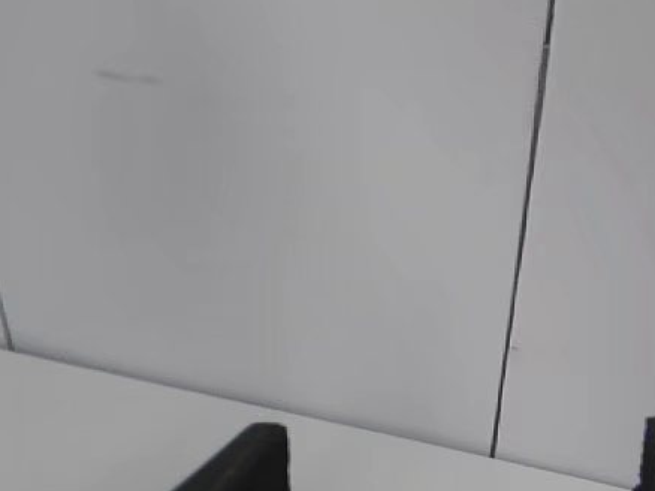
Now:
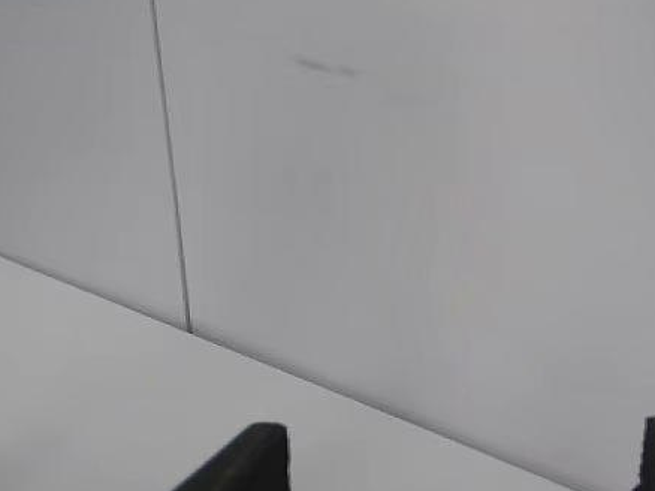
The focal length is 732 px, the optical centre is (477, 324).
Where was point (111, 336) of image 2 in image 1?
out of view
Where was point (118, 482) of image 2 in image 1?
out of view
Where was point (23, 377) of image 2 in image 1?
out of view
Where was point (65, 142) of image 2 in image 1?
out of view
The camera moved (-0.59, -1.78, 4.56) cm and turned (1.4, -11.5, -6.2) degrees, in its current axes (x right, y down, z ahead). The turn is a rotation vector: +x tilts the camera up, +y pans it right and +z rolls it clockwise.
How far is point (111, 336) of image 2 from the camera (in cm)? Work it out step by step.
Same point in image 1: out of view, so can't triangulate
Depth by eye ≈ 56.4 cm
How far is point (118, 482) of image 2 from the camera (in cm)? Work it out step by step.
Same point in image 1: out of view, so can't triangulate
Depth by eye ≈ 43.7 cm
